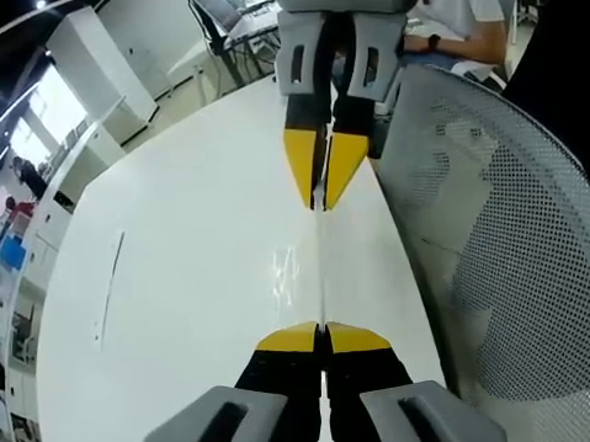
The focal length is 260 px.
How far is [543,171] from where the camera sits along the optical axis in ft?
0.41

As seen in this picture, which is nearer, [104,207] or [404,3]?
[404,3]

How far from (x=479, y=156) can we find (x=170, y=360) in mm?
457

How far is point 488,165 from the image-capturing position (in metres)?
0.18

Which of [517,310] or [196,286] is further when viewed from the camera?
[196,286]

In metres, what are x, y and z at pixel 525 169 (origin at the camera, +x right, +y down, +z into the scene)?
(0.180, -0.038, 0.144)

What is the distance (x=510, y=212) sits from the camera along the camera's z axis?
165mm

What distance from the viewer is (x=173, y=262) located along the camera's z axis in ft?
1.38

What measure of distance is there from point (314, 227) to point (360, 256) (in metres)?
0.08

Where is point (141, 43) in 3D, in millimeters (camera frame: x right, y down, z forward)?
(-2704, -2876, 3099)

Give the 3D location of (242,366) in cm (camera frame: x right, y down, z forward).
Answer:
(-6.7, 17.5, 27.8)

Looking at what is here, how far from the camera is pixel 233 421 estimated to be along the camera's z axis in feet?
0.17

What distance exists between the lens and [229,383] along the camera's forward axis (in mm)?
270

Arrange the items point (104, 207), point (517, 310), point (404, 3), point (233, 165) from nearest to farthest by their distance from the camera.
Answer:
1. point (404, 3)
2. point (517, 310)
3. point (233, 165)
4. point (104, 207)

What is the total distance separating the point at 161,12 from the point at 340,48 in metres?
4.67

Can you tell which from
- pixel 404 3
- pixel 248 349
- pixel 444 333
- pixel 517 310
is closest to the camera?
pixel 404 3

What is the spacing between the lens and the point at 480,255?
20.1 cm

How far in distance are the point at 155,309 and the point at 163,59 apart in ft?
15.22

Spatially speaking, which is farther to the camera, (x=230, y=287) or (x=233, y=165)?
(x=233, y=165)

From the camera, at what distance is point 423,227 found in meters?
0.28

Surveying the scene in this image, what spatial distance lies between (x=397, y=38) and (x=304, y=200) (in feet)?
0.38

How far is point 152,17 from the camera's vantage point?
2810 millimetres

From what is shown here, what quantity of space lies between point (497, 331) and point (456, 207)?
0.13 meters
